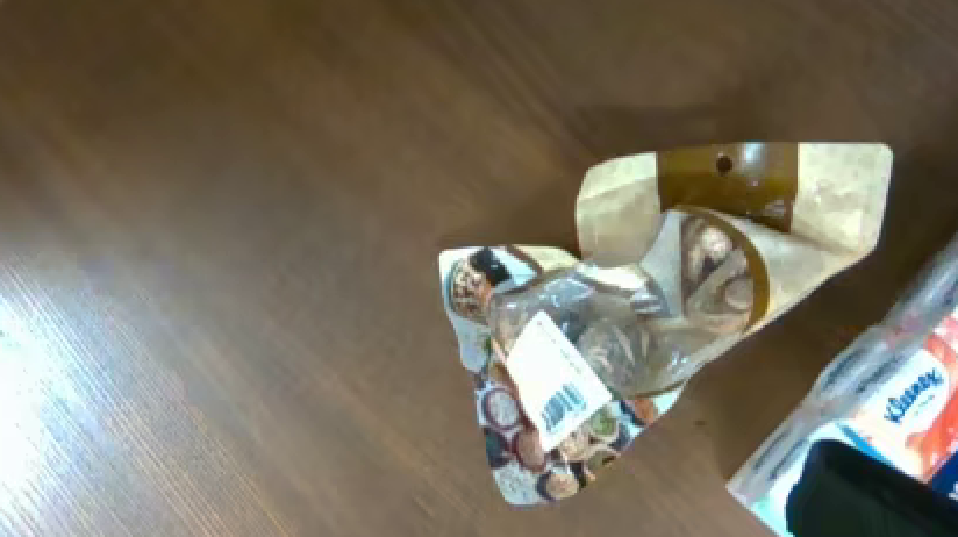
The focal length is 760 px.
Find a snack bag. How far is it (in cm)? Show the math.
Pixel: (719, 224)
Opposite edges: (474, 391), (890, 158)
Span in the image = sqrt((890 - 474)**2 + (391 - 158)**2) = 477 px
Actual span ~ 20.5 cm
Depth = focal length * actual span / span in the image = 760 * 20.5 / 477 = 32.7 cm
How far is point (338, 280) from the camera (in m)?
0.42
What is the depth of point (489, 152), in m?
0.42
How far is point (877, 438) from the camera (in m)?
0.31
